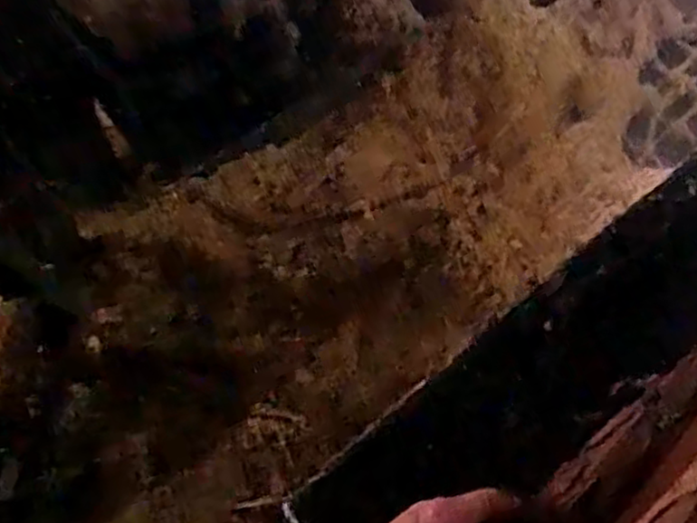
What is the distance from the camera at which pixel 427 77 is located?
1.689 meters

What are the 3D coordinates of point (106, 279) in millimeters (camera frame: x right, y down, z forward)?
(-450, 29, 1457)

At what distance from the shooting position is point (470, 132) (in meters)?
1.757

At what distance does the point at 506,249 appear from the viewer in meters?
1.582

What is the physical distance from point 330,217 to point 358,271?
0.133m

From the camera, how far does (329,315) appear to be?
1.547 meters

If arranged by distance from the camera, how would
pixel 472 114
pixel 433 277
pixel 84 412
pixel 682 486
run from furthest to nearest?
pixel 472 114, pixel 433 277, pixel 84 412, pixel 682 486

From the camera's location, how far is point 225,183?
156.2 centimetres

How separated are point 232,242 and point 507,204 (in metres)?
0.600

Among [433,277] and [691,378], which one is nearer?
[691,378]

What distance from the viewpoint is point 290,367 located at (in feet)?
4.930

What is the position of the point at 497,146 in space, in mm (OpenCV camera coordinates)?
(356, -275, 1672)

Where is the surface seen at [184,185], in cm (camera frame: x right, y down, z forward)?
(-32.6, -15.8, 152.8)

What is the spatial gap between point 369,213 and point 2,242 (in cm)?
68.8

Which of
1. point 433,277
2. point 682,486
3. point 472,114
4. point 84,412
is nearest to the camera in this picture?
point 682,486

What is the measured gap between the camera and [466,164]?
64.52 inches

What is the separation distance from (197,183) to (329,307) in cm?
37.4

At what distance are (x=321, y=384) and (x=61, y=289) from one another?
0.504m

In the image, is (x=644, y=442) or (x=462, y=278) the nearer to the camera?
(x=644, y=442)

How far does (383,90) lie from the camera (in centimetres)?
163.7

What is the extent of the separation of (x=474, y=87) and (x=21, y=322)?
1074mm

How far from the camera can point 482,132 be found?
1796mm
